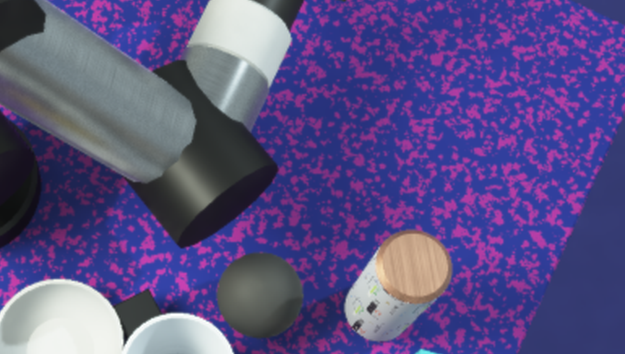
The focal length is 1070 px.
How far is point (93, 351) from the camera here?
2.693 feet

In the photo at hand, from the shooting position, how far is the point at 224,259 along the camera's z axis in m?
0.867

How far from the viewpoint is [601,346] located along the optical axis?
1.688 meters

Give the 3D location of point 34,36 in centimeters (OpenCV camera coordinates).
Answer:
(-16.4, -8.4, 62.3)

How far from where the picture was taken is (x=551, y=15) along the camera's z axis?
98.7 cm

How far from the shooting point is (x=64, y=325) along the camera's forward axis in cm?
82.5

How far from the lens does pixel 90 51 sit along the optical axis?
657 mm

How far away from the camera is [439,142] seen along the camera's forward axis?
93.0 centimetres

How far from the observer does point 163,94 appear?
0.706 meters

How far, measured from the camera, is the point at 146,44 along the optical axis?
36.42 inches
